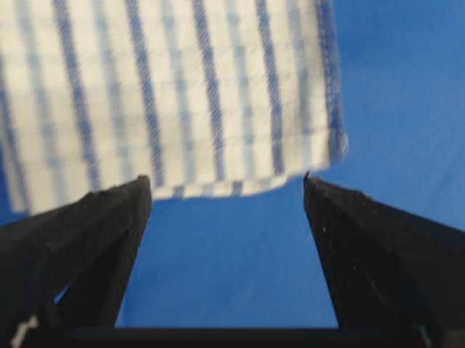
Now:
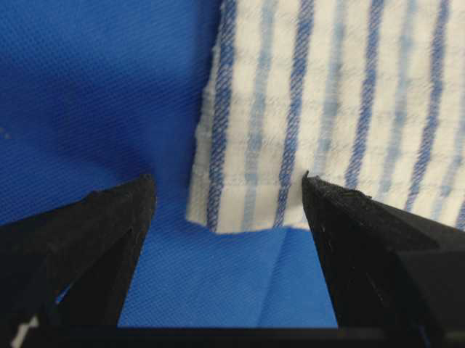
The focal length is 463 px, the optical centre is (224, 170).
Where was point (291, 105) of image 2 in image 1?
[73, 93]
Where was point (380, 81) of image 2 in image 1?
[152, 58]
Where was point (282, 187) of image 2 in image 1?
[89, 165]
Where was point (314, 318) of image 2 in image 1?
[167, 277]
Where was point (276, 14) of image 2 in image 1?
[35, 20]
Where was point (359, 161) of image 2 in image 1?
[156, 129]
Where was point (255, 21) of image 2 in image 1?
[17, 30]
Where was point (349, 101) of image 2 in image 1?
[127, 80]
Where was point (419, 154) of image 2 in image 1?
[210, 112]
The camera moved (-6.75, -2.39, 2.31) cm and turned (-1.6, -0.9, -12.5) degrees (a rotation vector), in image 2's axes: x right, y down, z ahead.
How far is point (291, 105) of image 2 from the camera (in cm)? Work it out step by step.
Same point in image 1: (73, 93)
Lens distortion: small
Without the rotation = (73, 93) rotated by (1.6, 0.9, 12.5) degrees = (102, 50)
Parallax in x = 102 - 291 = -189 px
Pixels from centre = 102 - 224 = -122 px
Depth = (focal length * move right - pixels from centre * move ahead) / parallax = (463 * (-6.75) - (-122) * 2.31) / (-189) = (-3125.25 - (-281.82)) / (-189) = -2843.43 / (-189) = 15.0 cm
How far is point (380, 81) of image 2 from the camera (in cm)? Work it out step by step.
Same point in image 1: (152, 58)
Lens distortion: small
Without the rotation = (152, 58) rotated by (1.6, 0.9, 12.5) degrees = (186, 32)
Parallax in x = 186 - 380 = -194 px
Pixels from centre = 186 - 224 = -38 px
Depth = (focal length * move right - pixels from centre * move ahead) / parallax = (463 * (-6.75) - (-38) * 2.31) / (-194) = (-3125.25 - (-87.78)) / (-194) = -3037.47 / (-194) = 15.7 cm
